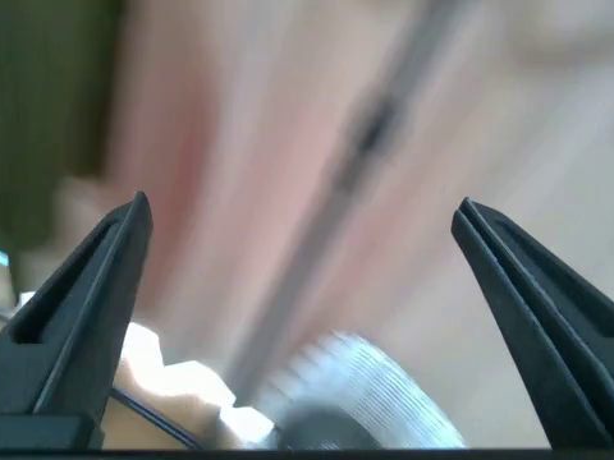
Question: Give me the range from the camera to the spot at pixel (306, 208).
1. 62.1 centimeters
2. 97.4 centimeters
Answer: 1.

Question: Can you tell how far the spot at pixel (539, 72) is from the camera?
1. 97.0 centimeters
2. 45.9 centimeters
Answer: 2.

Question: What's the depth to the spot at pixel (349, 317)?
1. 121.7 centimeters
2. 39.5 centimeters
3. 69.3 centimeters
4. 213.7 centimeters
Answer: 3.

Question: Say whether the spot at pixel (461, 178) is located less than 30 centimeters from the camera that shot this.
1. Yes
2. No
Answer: 2.

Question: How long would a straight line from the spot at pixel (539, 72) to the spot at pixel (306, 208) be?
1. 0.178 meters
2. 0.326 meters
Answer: 2.

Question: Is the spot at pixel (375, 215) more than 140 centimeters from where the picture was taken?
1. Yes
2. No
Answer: 2.

